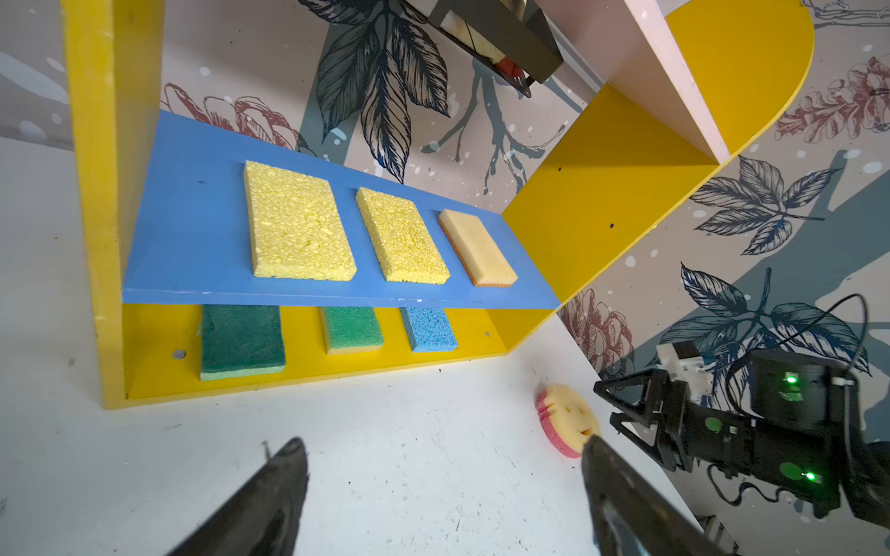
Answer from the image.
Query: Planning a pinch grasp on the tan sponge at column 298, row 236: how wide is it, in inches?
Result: 3.0 inches
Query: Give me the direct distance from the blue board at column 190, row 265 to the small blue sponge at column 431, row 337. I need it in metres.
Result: 0.309 metres
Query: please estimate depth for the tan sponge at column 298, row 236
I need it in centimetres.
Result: 25.9 centimetres
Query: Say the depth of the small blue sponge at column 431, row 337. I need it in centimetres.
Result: 46.2 centimetres
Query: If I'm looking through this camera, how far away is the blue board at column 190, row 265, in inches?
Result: 8.3 inches
